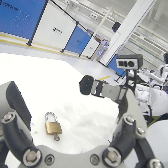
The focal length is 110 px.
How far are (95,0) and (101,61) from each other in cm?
374.7

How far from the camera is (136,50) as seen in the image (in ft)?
21.644

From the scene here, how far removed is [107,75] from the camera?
463.0 cm

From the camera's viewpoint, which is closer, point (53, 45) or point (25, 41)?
point (25, 41)

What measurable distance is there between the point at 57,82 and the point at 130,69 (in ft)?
1.179

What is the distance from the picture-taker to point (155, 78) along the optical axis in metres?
2.171

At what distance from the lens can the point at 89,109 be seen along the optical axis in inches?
20.28

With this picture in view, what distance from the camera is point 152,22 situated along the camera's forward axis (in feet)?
20.020

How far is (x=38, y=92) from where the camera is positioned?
39.6 centimetres

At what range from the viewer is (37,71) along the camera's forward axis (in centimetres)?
51.1

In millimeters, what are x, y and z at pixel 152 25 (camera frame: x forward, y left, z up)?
(6162, -3926, 3323)

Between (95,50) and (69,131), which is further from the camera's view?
(95,50)

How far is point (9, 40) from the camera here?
201.9 centimetres

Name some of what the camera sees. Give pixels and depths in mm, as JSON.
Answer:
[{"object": "padlock", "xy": [53, 126], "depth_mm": 301}, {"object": "key", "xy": [55, 137], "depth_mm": 284}]

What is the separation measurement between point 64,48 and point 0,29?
2.249m

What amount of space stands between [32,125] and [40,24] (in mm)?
2859

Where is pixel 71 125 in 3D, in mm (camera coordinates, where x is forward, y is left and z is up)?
(362, 42, -143)

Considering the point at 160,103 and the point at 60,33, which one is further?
the point at 60,33
